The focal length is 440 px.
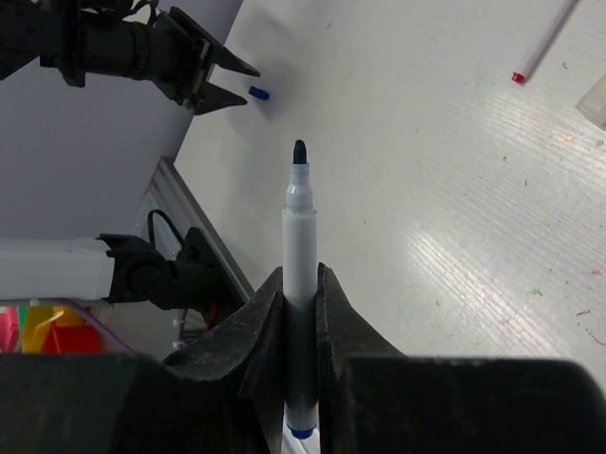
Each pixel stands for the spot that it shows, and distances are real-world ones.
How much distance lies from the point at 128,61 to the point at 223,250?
0.264 metres

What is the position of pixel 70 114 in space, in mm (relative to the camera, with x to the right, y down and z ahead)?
(-352, -170, 667)

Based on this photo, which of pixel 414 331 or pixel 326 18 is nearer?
pixel 414 331

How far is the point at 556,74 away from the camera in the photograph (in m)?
0.308

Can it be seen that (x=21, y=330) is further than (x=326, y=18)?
Yes

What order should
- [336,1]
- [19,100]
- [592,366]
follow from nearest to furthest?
[592,366] < [336,1] < [19,100]

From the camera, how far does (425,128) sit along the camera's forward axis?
1.270ft

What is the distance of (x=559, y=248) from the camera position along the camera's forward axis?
293mm

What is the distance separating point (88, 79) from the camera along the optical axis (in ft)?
2.137

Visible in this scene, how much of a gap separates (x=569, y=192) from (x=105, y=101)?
649 millimetres

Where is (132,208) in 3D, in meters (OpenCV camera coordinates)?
(-0.313, -0.035, 0.812)

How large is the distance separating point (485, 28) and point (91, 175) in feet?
2.100

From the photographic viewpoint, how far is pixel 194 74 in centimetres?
48.9

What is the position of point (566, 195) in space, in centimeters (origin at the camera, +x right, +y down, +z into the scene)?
(18.3, -2.2, 29.4)

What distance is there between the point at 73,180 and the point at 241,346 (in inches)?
29.55

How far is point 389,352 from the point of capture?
0.247ft

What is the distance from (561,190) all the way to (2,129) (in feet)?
2.318

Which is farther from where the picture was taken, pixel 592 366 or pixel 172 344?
pixel 172 344

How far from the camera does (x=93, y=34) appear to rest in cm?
41.3

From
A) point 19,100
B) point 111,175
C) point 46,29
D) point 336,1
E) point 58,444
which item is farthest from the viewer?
point 111,175

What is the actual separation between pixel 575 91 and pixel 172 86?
15.79 inches

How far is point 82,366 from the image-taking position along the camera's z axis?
0.111ft

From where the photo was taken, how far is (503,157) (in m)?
0.330
